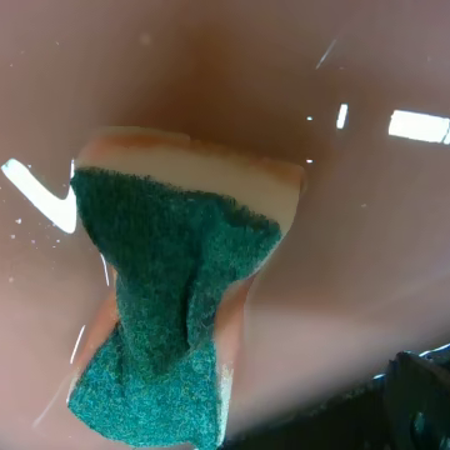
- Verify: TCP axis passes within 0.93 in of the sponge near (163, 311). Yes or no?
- Yes
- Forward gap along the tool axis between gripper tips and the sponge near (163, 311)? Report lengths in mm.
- Roughly 8 mm.
